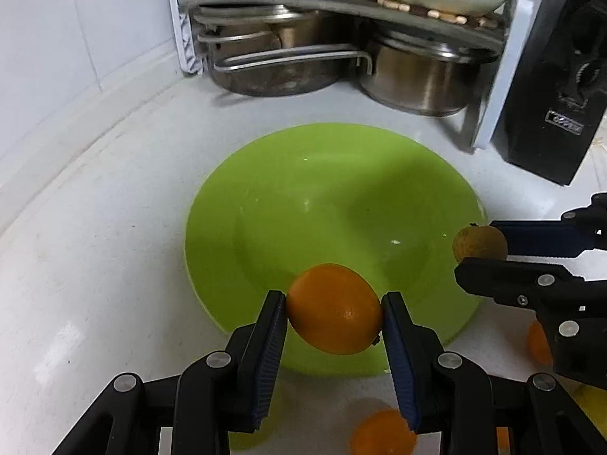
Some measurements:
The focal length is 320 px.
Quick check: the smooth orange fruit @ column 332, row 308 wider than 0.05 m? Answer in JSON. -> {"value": false}
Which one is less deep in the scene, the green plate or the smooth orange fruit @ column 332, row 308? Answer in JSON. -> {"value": "smooth orange fruit"}
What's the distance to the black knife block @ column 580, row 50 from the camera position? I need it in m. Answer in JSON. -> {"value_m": 0.187}
